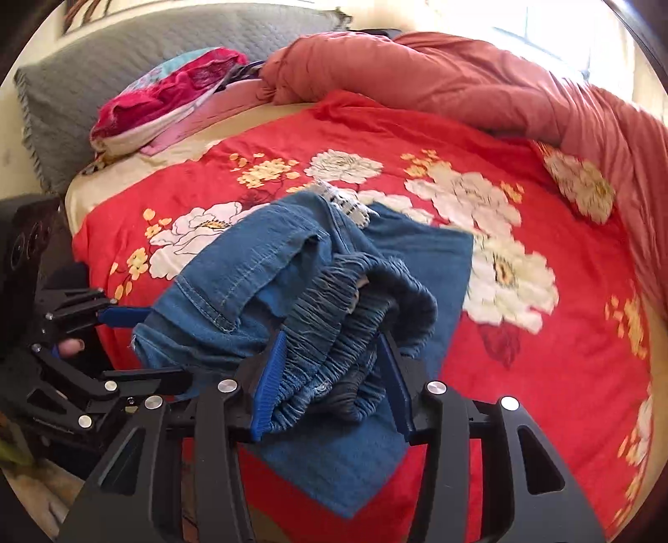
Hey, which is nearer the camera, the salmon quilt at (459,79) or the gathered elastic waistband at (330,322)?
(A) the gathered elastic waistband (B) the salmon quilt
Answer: (A)
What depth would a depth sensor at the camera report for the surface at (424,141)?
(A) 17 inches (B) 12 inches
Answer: (A)
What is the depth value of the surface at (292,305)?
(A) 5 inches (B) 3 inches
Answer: (A)
